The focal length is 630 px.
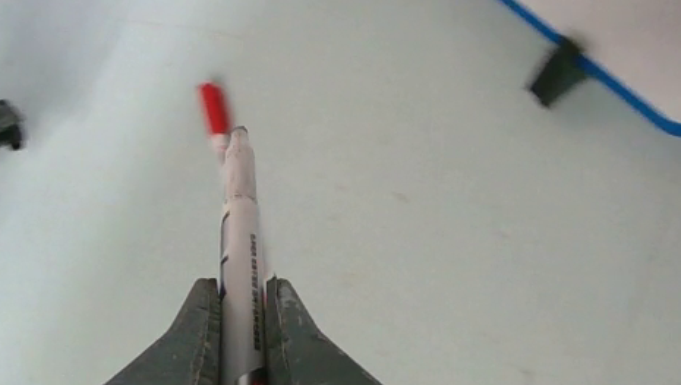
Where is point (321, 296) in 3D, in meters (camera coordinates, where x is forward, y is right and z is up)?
(0.343, -0.011, -0.057)

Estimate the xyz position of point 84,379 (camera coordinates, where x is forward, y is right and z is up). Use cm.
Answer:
(37.6, -16.2, -11.9)

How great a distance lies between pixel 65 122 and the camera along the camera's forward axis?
1.527 ft

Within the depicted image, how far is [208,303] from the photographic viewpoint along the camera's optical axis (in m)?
0.119

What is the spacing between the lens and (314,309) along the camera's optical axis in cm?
34.2

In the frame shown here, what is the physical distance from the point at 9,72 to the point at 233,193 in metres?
0.453

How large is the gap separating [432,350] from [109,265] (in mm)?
218

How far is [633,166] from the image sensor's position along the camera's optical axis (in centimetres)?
31.5

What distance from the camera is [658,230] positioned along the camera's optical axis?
301 mm

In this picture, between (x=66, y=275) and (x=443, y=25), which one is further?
(x=66, y=275)

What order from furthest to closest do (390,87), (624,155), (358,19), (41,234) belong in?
(41,234) → (358,19) → (390,87) → (624,155)

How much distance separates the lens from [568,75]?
318 mm

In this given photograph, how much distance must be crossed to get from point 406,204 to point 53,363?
25.1 cm

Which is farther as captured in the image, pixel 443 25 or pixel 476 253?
pixel 443 25

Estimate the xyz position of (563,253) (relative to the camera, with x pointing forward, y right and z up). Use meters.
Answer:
(0.311, 0.102, -0.029)

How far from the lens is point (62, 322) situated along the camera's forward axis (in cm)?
39.8

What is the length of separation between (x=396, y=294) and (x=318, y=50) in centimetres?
16.6

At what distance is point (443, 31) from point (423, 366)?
0.190 metres

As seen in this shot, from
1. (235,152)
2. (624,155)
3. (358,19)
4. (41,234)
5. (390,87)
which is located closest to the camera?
(235,152)

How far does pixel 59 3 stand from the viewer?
519mm

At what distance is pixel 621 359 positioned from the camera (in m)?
0.287

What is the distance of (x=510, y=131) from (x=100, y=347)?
275 millimetres

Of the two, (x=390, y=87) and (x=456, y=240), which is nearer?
(x=456, y=240)
